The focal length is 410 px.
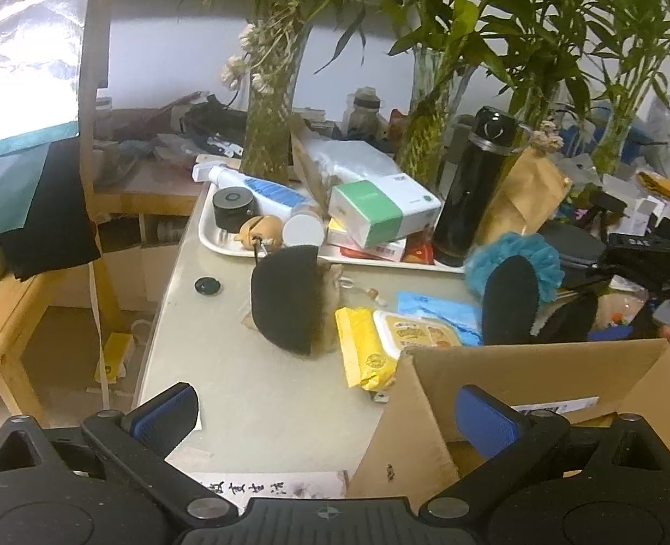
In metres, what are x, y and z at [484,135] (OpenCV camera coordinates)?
(0.197, -0.182, 0.487)

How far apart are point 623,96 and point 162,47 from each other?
3.811 ft

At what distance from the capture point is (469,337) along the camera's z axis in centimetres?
45.7

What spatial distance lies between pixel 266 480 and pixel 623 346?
0.294 meters

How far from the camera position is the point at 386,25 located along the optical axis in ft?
3.203

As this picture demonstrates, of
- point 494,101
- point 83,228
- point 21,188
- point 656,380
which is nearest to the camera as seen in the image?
point 656,380

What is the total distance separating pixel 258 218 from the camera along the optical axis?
1.731 ft

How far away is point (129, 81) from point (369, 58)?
2.265 ft

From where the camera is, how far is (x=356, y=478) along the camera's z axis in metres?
0.253

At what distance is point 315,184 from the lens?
591 millimetres

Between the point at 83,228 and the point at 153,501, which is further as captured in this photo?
the point at 83,228

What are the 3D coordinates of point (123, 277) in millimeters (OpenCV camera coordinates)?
(-516, 7, 893)

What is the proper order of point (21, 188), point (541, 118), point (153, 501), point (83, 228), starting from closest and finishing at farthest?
point (153, 501)
point (21, 188)
point (83, 228)
point (541, 118)

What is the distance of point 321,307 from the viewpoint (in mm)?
444

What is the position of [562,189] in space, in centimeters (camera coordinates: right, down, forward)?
(32.9, -12.4, 51.3)

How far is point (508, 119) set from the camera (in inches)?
18.64

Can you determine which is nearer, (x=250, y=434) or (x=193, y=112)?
(x=250, y=434)

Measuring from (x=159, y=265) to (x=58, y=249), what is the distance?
401 millimetres

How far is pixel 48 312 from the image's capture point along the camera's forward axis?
91.9 centimetres

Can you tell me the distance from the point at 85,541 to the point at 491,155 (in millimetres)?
553

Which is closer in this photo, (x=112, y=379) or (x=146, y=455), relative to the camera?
(x=146, y=455)

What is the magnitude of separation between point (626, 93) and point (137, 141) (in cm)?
118.0

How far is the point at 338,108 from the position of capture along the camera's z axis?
107.2cm
